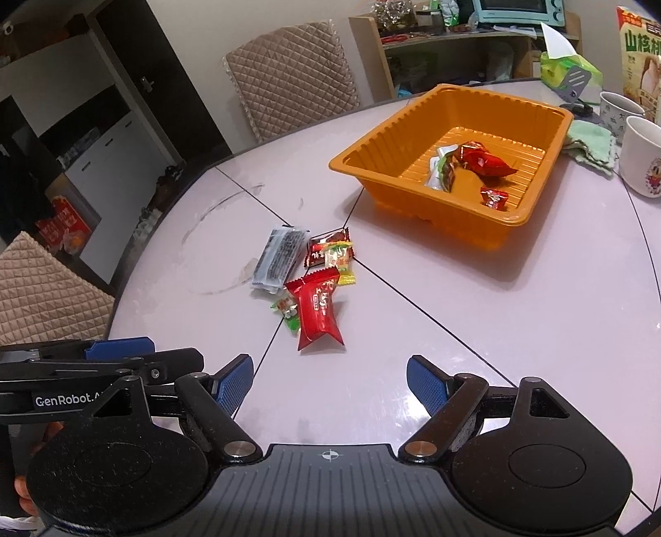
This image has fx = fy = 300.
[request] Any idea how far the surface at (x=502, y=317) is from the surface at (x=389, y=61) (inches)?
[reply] 51.2 in
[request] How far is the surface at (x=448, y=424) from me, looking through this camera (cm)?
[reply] 6.5 cm
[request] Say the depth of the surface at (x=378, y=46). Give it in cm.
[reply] 74.2 cm
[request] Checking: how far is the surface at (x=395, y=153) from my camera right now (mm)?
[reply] 360 mm
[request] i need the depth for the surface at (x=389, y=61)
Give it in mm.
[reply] 1061 mm
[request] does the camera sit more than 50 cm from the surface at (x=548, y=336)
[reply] no
